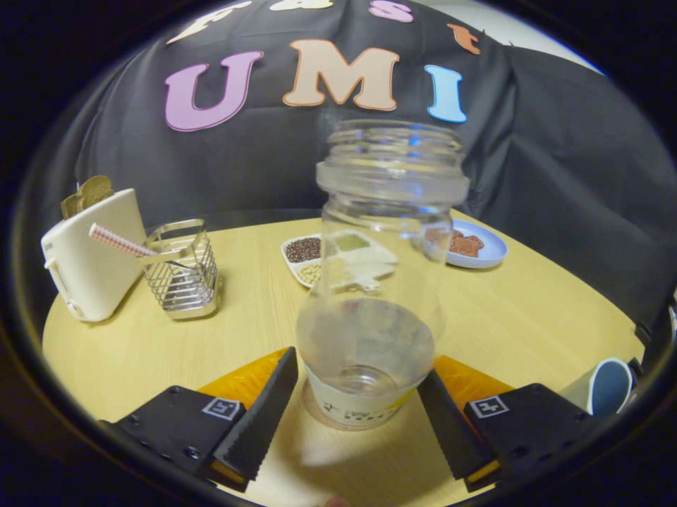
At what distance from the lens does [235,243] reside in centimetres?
36.0

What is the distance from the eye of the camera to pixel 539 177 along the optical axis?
2.044 feet

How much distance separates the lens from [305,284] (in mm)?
253

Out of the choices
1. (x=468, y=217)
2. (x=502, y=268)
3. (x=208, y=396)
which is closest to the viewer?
(x=208, y=396)

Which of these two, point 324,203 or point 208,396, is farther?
point 324,203

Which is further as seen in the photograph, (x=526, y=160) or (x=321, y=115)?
(x=526, y=160)

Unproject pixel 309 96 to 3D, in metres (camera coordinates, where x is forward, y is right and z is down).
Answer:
(0.484, -0.092, -0.488)

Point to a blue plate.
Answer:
(482, 253)

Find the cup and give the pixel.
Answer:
(599, 387)

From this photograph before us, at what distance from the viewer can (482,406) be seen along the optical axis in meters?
0.053

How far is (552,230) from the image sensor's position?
626mm

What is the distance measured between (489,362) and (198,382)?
269 mm

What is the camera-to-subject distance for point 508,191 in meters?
0.785

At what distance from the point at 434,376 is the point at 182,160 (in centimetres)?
71.0

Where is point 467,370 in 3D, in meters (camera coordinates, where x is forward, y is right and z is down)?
(0.093, 0.067, 0.071)

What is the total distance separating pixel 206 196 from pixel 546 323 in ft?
2.549

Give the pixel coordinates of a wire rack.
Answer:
(183, 271)

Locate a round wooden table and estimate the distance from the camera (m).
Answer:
(503, 317), 0.230 m

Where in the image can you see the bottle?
(383, 232)

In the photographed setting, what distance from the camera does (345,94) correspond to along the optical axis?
0.503 m

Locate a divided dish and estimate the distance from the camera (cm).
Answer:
(309, 257), 29.9 cm

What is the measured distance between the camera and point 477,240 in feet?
1.368

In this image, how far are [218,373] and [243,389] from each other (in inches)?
3.63
